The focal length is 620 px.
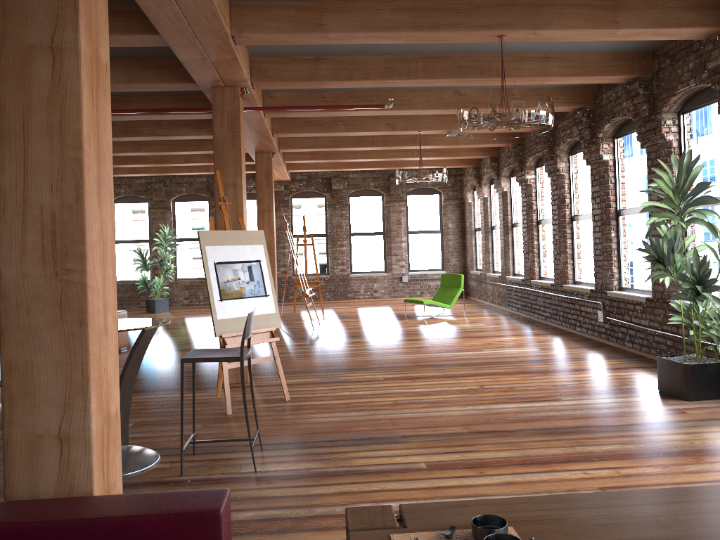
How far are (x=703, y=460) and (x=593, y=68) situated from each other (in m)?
4.36

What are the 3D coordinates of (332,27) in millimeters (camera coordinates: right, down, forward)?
(-226, -1746, 5078)

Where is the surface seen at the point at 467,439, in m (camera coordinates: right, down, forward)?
(0.75, 1.39, 4.35)

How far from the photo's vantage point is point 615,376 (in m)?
6.18

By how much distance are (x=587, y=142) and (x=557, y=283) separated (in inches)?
96.4

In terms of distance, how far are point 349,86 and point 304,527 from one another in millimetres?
4856

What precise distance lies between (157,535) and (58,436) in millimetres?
504

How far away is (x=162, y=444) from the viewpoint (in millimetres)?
4489

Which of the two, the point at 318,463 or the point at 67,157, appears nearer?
the point at 67,157

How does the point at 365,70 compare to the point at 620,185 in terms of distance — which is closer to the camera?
the point at 365,70

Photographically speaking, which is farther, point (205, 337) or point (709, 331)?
point (205, 337)

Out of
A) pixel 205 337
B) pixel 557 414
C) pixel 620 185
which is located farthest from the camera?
pixel 205 337

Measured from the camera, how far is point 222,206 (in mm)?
5782

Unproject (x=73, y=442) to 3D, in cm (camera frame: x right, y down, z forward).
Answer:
(-95, 67, 206)

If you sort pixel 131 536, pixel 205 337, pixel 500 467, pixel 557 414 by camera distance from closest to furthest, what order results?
1. pixel 131 536
2. pixel 500 467
3. pixel 557 414
4. pixel 205 337

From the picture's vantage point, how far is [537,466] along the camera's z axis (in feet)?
12.4

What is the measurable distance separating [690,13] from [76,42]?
5.08 metres

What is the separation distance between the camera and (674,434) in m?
4.32

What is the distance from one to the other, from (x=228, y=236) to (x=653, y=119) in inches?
186

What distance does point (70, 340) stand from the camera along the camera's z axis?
206cm

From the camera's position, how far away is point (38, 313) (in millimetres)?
2059

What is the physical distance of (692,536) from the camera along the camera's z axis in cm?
170

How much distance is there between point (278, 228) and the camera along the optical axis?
15667mm
